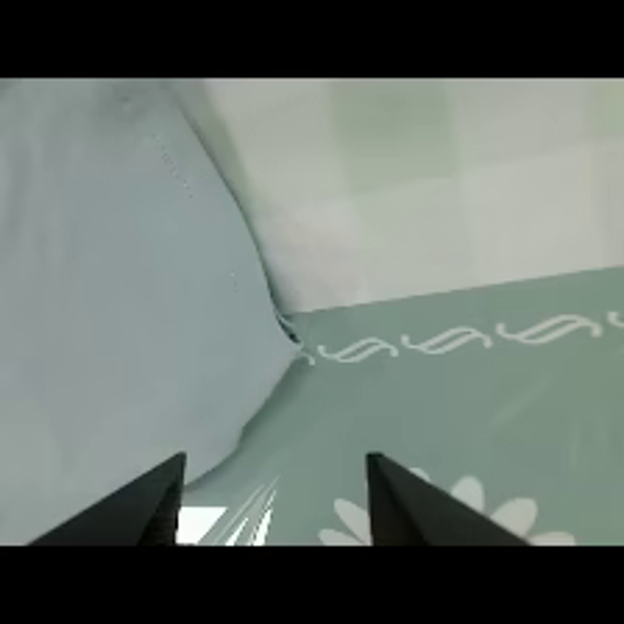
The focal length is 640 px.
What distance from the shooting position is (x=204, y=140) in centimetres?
25.0

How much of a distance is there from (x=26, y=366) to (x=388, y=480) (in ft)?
0.793

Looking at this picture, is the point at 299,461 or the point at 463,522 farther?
the point at 299,461

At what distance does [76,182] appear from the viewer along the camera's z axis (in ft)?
0.930

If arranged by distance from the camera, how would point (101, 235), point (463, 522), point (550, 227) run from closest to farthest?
1. point (463, 522)
2. point (550, 227)
3. point (101, 235)

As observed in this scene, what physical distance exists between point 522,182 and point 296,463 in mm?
153

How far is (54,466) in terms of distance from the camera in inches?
14.59

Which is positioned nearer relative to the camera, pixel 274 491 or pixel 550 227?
pixel 550 227

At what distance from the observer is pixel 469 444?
25.1 centimetres

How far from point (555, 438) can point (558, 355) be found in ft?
0.108

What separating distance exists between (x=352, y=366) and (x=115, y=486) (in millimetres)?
167

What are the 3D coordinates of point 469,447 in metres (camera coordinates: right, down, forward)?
(0.078, 0.039, 0.251)

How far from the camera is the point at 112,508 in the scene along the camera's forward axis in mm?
149

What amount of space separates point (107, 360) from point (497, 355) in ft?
0.613

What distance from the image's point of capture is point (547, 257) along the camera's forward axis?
21.4cm

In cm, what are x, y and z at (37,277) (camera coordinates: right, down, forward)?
(-11.6, -3.5, 31.7)

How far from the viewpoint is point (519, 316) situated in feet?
0.739

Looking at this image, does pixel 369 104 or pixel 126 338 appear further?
pixel 126 338

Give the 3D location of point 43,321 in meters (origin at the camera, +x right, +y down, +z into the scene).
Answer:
(-0.117, -0.013, 0.328)

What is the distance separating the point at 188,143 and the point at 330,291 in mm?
81

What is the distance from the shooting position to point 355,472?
0.279m

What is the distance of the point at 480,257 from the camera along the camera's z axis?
223mm

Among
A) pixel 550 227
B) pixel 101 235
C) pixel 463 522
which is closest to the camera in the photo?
pixel 463 522
